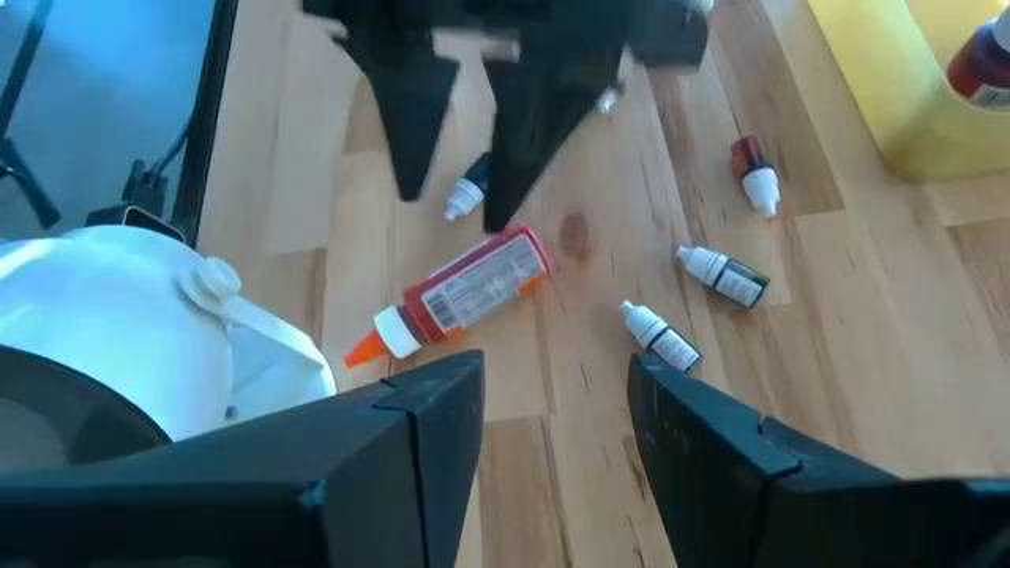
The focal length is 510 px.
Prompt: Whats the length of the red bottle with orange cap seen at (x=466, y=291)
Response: 12.8 centimetres.

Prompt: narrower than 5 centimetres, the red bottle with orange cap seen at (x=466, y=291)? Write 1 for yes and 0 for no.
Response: 1

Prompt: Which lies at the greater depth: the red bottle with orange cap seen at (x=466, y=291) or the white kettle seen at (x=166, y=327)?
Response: The red bottle with orange cap.

